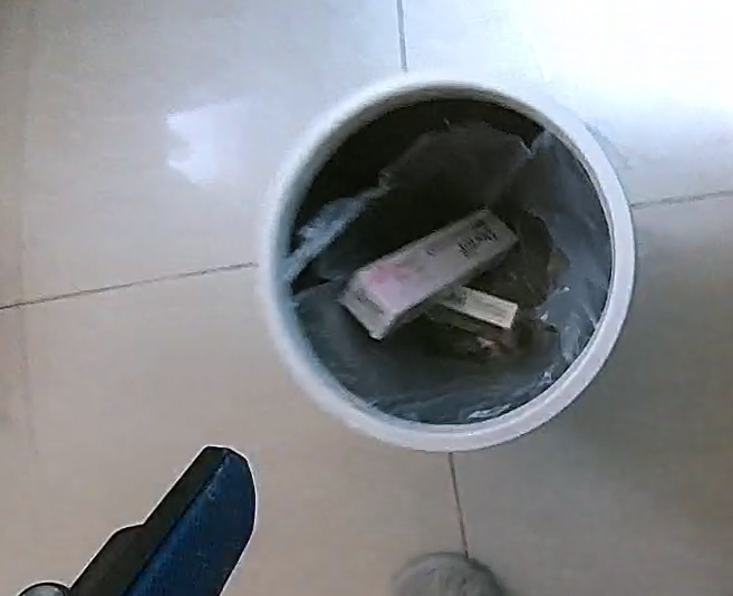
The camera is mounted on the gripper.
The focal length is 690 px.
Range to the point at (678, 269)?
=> about 0.622m
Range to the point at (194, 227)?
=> about 0.795m
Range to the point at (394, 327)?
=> about 0.552m
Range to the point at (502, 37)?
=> about 0.688m
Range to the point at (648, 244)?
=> about 0.633m
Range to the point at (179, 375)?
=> about 0.794m
